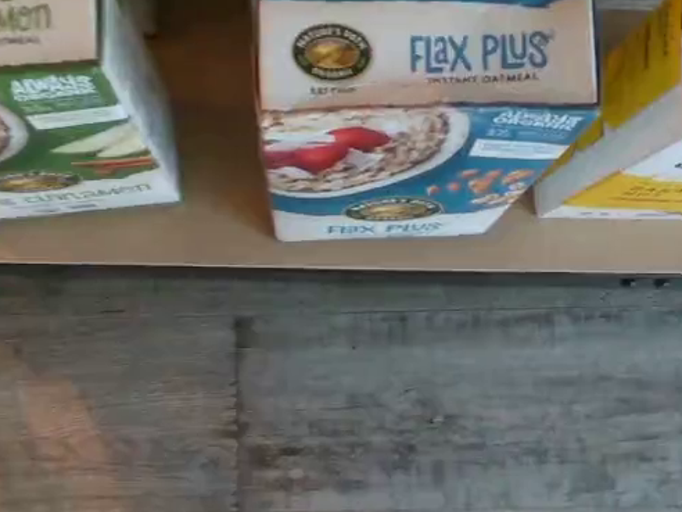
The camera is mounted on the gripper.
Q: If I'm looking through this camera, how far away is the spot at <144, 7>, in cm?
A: 47.7 cm
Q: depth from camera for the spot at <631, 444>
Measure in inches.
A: 22.3 in
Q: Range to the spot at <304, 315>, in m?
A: 0.570 m
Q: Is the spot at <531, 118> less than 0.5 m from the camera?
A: Yes
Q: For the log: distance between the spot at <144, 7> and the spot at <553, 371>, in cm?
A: 34.9 cm
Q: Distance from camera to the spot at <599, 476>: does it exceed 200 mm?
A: Yes
